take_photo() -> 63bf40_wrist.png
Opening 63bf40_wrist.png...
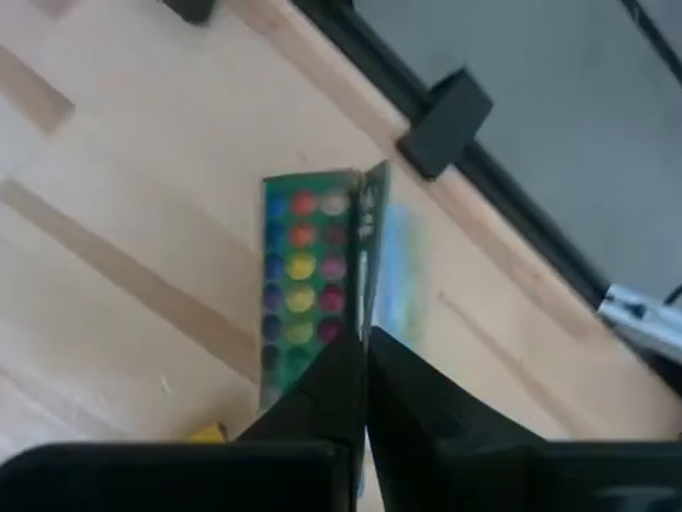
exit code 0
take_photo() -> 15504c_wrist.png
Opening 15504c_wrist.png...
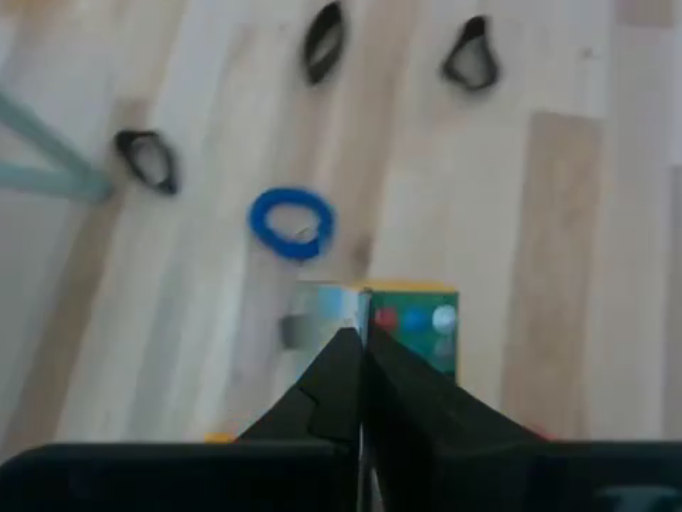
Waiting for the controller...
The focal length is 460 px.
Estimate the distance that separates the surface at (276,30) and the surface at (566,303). 0.278 m.
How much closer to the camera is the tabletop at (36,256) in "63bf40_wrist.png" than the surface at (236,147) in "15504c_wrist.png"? 0.159 m.
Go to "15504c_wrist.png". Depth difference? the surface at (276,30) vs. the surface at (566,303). 0.060 m.
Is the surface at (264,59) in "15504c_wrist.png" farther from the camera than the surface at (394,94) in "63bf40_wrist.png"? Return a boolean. True
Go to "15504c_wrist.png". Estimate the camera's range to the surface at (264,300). 0.292 m.
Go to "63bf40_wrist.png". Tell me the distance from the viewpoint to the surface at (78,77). 0.171 m.
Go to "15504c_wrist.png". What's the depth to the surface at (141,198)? 0.314 m.
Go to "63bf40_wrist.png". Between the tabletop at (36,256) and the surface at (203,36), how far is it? 0.111 m.
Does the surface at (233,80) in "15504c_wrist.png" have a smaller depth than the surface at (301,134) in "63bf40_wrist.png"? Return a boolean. False
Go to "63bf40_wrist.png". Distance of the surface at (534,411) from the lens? 0.253 m.
